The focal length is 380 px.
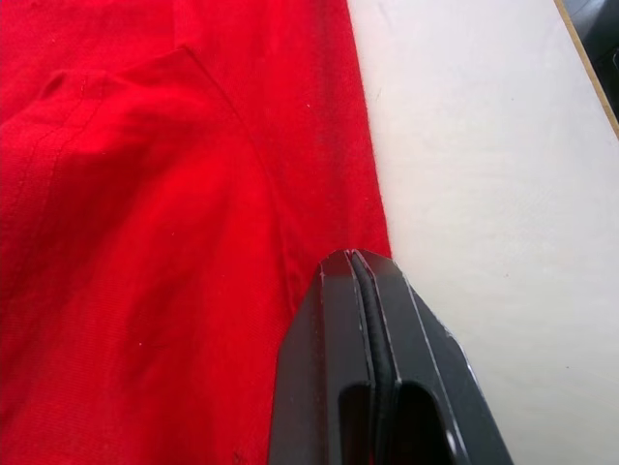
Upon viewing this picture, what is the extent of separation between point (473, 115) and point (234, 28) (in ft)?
0.29

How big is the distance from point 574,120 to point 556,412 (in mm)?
84

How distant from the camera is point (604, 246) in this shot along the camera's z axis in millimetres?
99

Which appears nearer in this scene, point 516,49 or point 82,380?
point 82,380

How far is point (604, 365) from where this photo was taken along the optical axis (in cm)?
8.9

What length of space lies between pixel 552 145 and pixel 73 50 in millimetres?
166

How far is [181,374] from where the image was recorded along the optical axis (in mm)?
90

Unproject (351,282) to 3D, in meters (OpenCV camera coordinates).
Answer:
(0.008, 0.009, 0.071)

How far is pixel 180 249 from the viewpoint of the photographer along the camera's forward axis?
10.0 cm

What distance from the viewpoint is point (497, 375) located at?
91 mm

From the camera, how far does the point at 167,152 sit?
11.2 cm

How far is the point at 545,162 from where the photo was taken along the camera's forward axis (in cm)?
11.0

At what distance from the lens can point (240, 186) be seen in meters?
0.11

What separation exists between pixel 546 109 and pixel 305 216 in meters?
0.08

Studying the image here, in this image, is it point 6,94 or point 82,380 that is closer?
point 82,380

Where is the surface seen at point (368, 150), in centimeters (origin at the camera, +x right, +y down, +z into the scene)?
(1.8, -2.4, 11.3)

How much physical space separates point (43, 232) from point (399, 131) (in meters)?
0.10

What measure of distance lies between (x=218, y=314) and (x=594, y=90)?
0.433 ft

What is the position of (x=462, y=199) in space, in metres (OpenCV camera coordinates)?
(0.043, -0.009, 0.107)

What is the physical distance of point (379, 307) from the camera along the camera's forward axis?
0.216 feet
